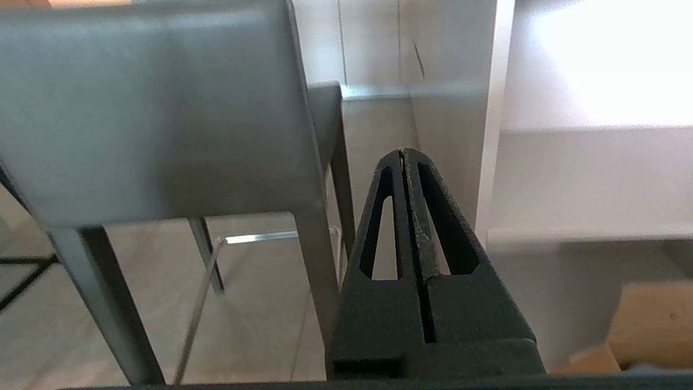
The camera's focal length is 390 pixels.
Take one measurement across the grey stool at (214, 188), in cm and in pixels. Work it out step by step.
Actual span ~ 60.8 cm
Edges: (24, 201), (349, 179)
Apparent span = sqrt((349 - 24)**2 + (201 - 179)**2) = 326 px
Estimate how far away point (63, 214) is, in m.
0.497
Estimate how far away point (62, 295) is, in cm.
111.6
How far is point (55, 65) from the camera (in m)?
0.408
